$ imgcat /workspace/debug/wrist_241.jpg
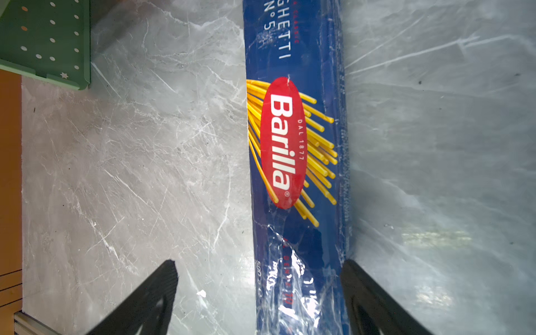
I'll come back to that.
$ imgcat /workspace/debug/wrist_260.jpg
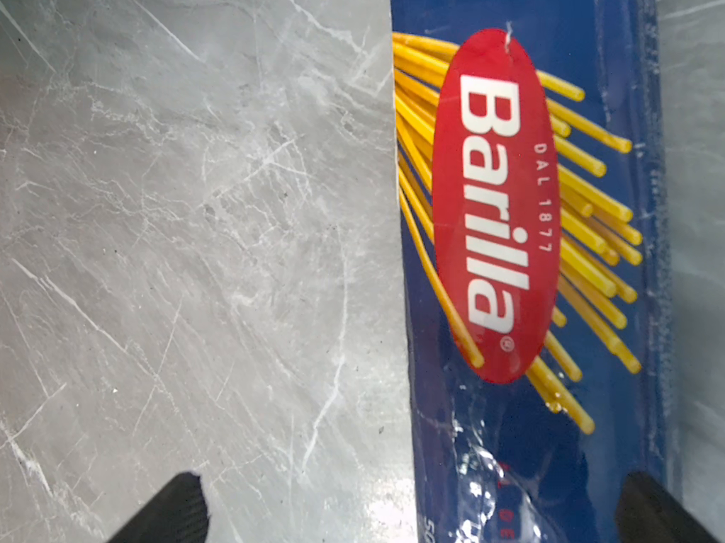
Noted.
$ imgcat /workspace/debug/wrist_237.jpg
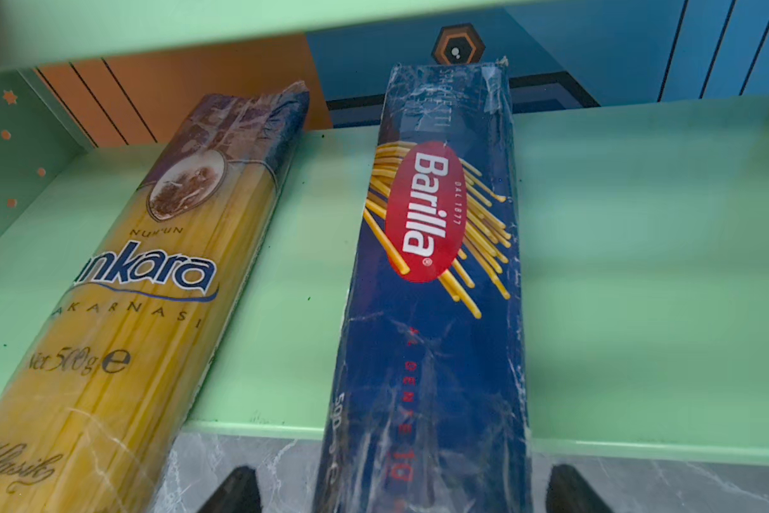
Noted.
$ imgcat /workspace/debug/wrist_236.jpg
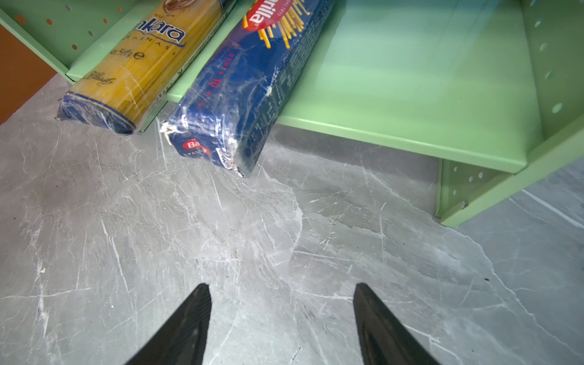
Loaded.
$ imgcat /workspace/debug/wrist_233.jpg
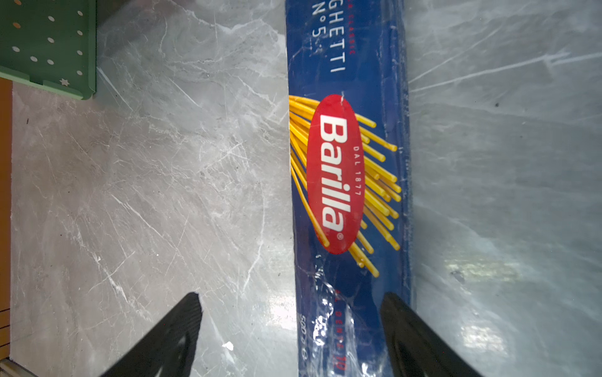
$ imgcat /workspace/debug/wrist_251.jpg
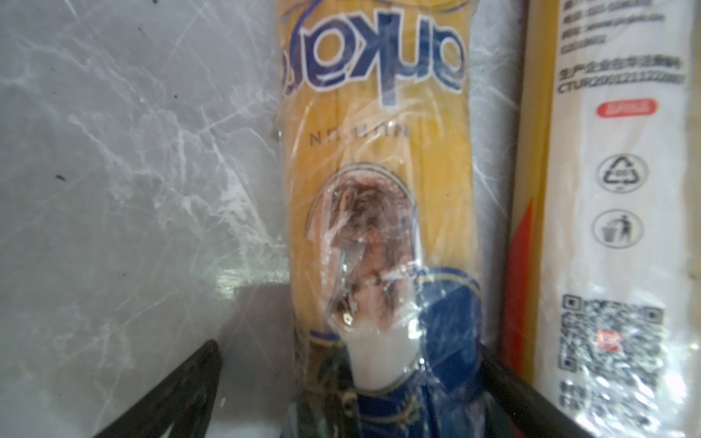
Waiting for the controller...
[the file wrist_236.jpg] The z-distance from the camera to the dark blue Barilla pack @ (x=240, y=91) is 5.1 inches.
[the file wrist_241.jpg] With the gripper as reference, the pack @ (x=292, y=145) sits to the right.
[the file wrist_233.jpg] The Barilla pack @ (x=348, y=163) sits 2.8 inches from the gripper's fingertips.
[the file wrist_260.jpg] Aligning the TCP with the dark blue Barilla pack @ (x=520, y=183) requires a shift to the right.
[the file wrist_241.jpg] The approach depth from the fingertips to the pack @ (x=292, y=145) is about 2.1 inches.
